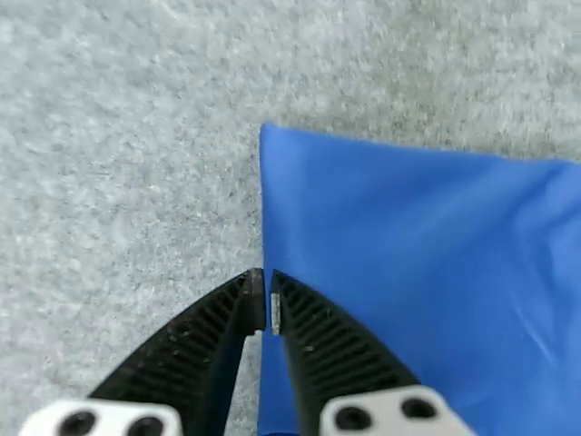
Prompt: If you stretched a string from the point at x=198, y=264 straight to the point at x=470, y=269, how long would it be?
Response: 111 mm

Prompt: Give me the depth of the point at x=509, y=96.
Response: 179 mm

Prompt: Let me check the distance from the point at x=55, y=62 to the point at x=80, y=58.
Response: 9 mm

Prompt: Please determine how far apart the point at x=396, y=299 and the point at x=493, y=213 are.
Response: 55 mm

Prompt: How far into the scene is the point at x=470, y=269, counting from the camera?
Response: 171 mm

